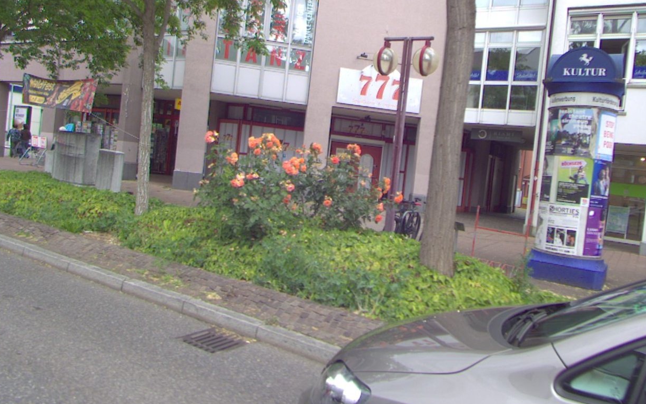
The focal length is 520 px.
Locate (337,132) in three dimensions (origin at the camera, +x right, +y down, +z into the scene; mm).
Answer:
(634, -2740, 21115)

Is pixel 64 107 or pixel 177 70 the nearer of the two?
pixel 64 107

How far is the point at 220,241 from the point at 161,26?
6.05 metres

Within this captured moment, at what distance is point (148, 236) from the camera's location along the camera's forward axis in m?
7.06

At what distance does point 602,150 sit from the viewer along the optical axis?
29.7ft

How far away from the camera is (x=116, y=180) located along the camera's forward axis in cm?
1138

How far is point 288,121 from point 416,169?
18.6 feet

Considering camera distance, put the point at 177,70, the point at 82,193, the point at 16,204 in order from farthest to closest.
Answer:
1. the point at 177,70
2. the point at 82,193
3. the point at 16,204

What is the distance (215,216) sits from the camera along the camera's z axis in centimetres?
790

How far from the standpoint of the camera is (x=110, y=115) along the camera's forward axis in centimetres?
2331

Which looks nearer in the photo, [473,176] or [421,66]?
[421,66]

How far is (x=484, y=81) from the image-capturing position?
1766 cm

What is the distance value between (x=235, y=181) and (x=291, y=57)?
40.6ft

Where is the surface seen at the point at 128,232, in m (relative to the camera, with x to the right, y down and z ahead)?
(-2.80, 0.42, 7.66)

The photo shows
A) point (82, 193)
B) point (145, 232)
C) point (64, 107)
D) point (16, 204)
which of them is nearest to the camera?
point (145, 232)

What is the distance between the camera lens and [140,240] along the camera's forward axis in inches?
281

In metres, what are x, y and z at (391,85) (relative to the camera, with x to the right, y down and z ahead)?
(2.43, -3.97, 18.07)

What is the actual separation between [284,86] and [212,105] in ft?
14.0

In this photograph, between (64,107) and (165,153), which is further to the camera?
(165,153)

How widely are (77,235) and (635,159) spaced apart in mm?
19851

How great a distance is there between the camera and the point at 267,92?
699 inches

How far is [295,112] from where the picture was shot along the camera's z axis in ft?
68.3

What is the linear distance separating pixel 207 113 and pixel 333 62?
4598 mm
